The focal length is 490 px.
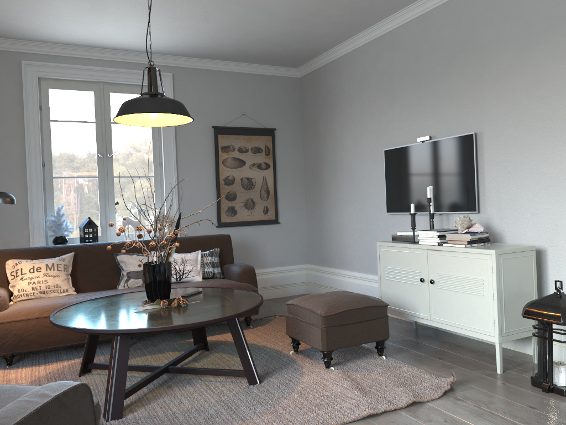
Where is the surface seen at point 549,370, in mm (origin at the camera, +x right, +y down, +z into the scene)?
(1456, 879, 2675)

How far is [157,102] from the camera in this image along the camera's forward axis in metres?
2.94

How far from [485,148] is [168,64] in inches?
133

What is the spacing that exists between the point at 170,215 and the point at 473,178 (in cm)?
309

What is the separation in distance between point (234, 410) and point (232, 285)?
1.70m

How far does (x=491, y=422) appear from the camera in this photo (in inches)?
92.7

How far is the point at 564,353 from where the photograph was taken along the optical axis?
2.63m

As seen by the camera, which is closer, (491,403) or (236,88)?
(491,403)

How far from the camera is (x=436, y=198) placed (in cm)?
404

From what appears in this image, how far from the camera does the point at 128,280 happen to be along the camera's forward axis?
4251 mm

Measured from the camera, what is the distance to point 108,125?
5.04m

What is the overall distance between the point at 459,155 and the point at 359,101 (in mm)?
1480

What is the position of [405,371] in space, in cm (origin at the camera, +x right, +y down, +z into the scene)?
(77, 101, 308)

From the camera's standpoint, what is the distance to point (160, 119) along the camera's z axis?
11.0ft

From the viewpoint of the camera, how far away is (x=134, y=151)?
516 cm

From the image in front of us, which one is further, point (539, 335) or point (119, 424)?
point (539, 335)

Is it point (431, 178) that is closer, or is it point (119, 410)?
point (119, 410)

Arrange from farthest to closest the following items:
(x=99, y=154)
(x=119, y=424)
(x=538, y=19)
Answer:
1. (x=99, y=154)
2. (x=538, y=19)
3. (x=119, y=424)

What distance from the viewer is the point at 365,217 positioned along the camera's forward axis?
4981mm

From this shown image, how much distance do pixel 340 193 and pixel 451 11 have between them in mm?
2153

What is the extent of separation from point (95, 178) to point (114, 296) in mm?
1889

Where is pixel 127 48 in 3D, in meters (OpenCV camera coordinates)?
(-1.57, -1.62, 4.96)

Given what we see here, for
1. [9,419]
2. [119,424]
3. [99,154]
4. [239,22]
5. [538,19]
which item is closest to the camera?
[9,419]
